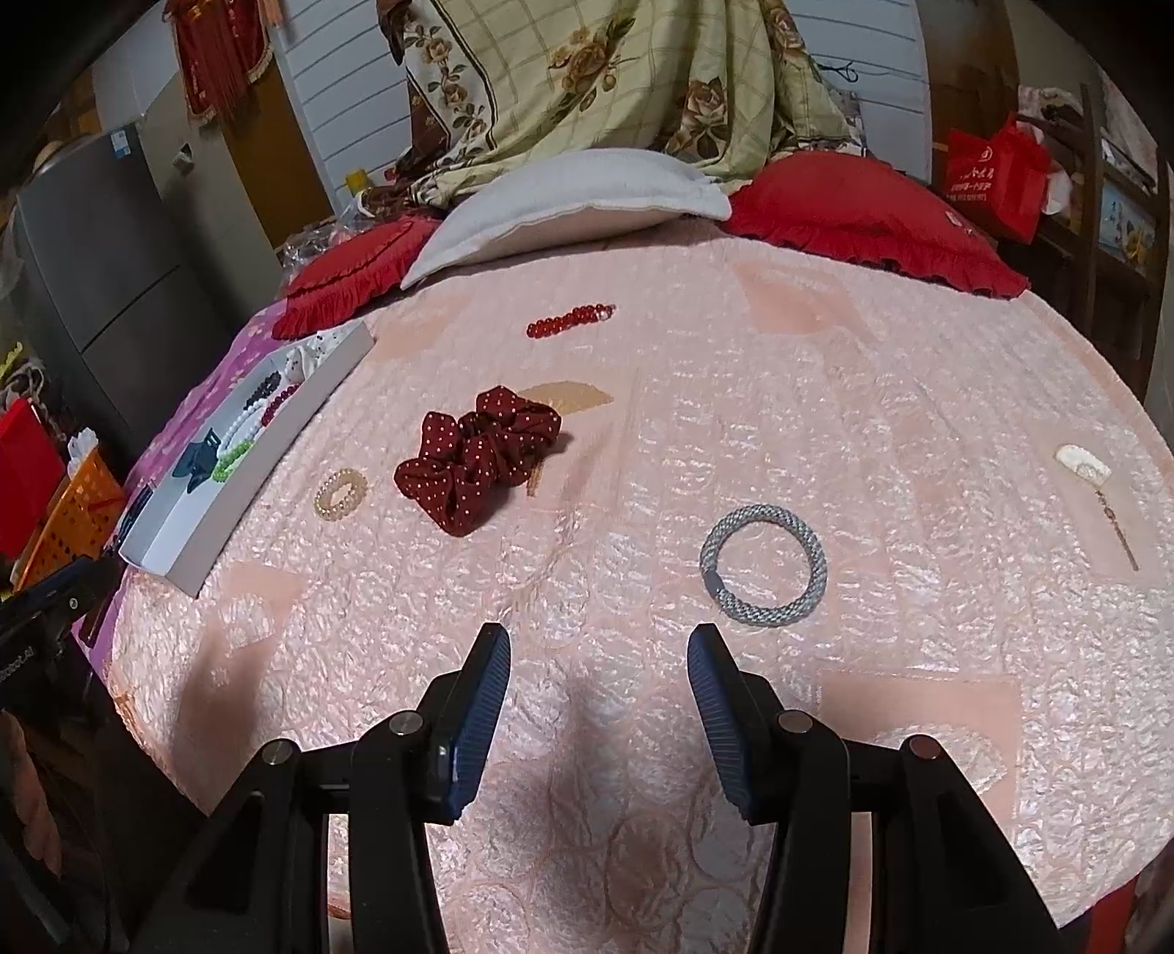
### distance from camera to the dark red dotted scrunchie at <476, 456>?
22.5 centimetres

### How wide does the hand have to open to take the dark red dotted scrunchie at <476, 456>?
8.4 centimetres

